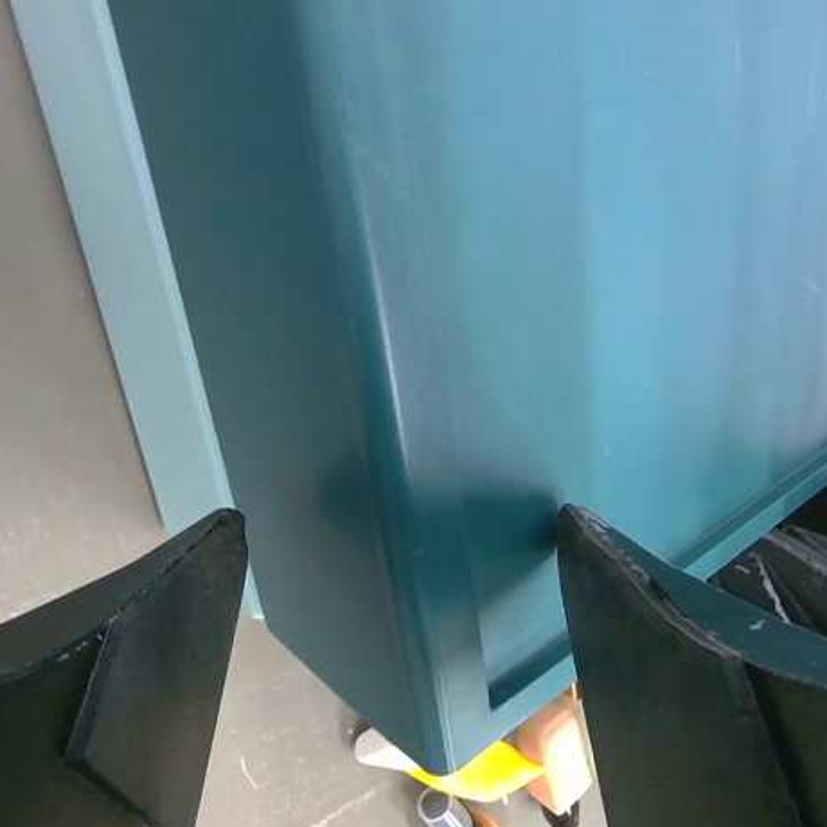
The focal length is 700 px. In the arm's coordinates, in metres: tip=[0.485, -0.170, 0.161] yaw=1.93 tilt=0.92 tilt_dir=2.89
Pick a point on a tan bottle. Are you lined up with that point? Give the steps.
Tan bottle: pixel (459, 826)
Where the gripper would land if lowered vertically: (398, 523)
Offset right in the picture ≈ 0.128 m
Offset up in the picture ≈ -0.213 m
Picture right, in the arm's axes = (cos(yaw), sin(yaw)) = (cos(1.93), sin(1.93)) = (-0.352, 0.936)
Picture up, in the arm's axes = (-sin(yaw), cos(yaw)) = (-0.936, -0.352)
Move = offset right × picture right + offset up × picture up = 0.128 × (-0.352, 0.936) + (-0.213) × (-0.936, -0.352) = (0.154, 0.195) m
Goal = tip + move = (0.485, -0.170) + (0.154, 0.195) = (0.639, 0.025) m
Length of the move = √(0.154² + 0.195²) = 0.248 m
Lined up (within 0.02 m)? 0.248 ≥ 0.02, so no
